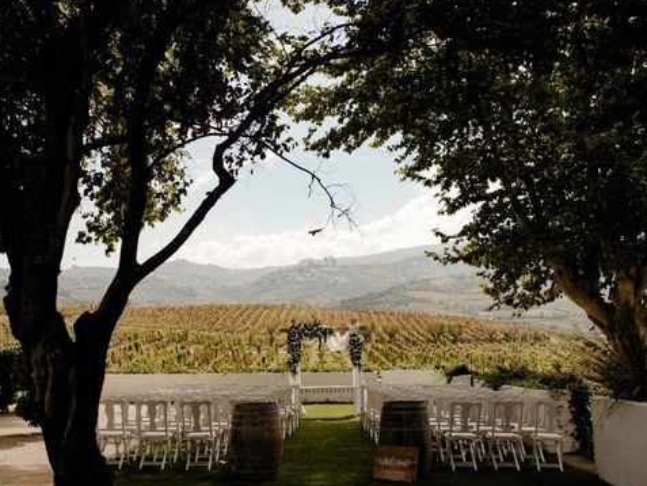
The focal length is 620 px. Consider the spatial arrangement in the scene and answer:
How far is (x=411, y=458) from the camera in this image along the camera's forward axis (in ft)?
24.7

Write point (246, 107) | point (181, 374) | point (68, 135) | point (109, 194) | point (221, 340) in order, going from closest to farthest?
point (68, 135) → point (246, 107) → point (109, 194) → point (181, 374) → point (221, 340)

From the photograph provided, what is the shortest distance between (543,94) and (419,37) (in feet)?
13.5

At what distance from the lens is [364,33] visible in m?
6.80

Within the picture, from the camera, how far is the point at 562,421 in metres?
9.90

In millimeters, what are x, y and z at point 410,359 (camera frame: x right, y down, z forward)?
(4227, 5691, 30502)

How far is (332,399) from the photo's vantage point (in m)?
20.7

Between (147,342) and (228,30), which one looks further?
(147,342)

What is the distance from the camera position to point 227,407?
32.7 ft

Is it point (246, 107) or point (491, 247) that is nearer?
point (246, 107)

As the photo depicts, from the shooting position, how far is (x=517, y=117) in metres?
11.8

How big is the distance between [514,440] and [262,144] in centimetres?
542

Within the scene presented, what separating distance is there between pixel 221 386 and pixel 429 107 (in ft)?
29.2

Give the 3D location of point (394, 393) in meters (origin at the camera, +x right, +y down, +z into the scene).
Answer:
(1.13, 2.43, 10.04)

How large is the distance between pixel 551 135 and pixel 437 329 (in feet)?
111

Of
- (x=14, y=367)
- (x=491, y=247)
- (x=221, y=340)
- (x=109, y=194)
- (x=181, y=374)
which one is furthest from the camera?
(x=221, y=340)

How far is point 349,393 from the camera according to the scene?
20887mm

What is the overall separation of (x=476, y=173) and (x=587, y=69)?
15.9 feet

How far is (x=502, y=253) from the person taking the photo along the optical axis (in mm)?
11744

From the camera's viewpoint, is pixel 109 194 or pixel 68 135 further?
pixel 109 194

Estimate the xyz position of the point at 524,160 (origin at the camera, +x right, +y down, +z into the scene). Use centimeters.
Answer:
(371, -152, 1168)

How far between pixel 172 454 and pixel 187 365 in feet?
50.6

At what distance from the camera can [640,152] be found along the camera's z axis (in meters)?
9.58
